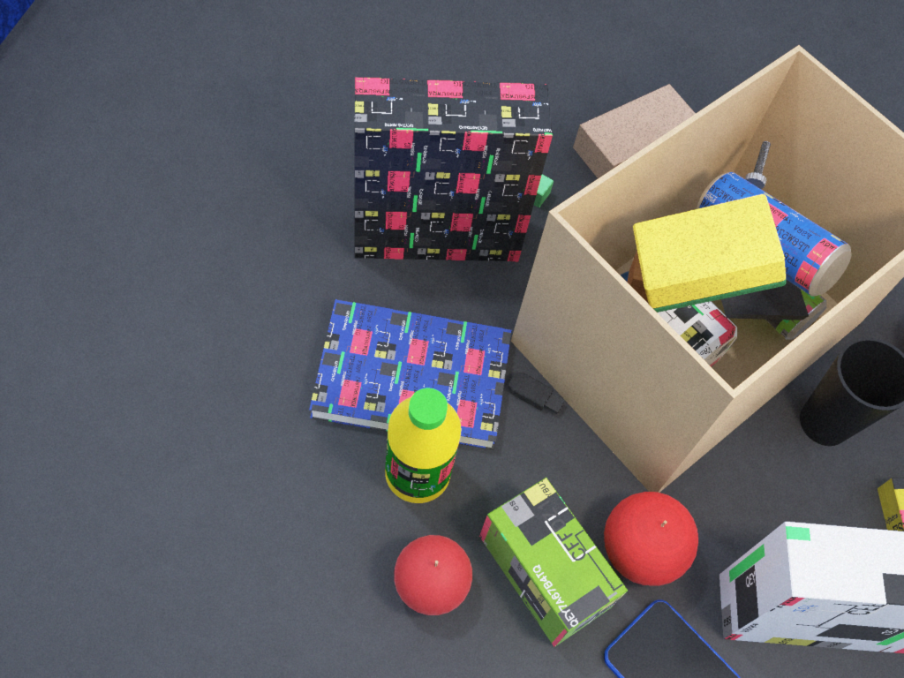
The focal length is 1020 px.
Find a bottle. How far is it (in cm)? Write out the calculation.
Location: (421, 446)
Edge pixels: (387, 442), (456, 448)
Span in pixels = √((456 − 387)² + (448 − 442)²) = 69 px
Real span ≈ 5.6 cm
Distance = focal length × real span ÷ span in pixels = 1020 × 5.6 ÷ 69 = 82.8 cm
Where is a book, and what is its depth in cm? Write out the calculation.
Location: (406, 362)
Edge pixels: (322, 358), (502, 389)
Span in pixels = √((502 − 322)² + (389 − 358)²) = 183 px
Real span ≈ 17.0 cm
Distance = focal length × real span ÷ span in pixels = 1020 × 17.0 ÷ 183 = 94.8 cm
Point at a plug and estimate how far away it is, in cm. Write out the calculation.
Location: (534, 393)
Edge pixels: (511, 380), (561, 407)
Span in pixels = √((561 − 511)² + (407 − 380)²) = 57 px
Real span ≈ 5.3 cm
Distance = focal length × real span ÷ span in pixels = 1020 × 5.3 ÷ 57 = 94.8 cm
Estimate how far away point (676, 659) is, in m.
0.851
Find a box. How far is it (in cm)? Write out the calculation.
Location: (629, 129)
Edge pixels: (581, 156), (677, 93)
Span in pixels = √((677 − 581)² + (156 − 93)²) = 115 px
Real span ≈ 12.7 cm
Distance = focal length × real span ÷ span in pixels = 1020 × 12.7 ÷ 115 = 112.6 cm
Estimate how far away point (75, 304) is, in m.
0.965
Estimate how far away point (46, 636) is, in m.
0.824
